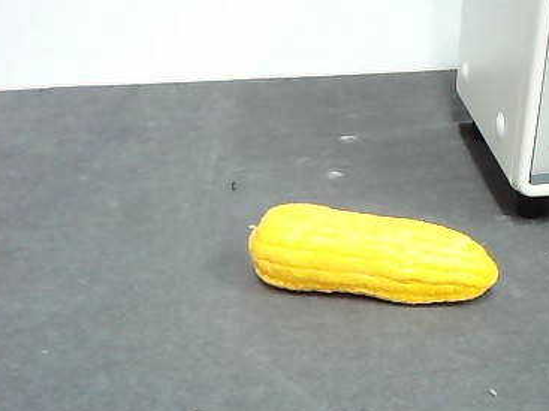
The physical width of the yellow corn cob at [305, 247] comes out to 44 millimeters.
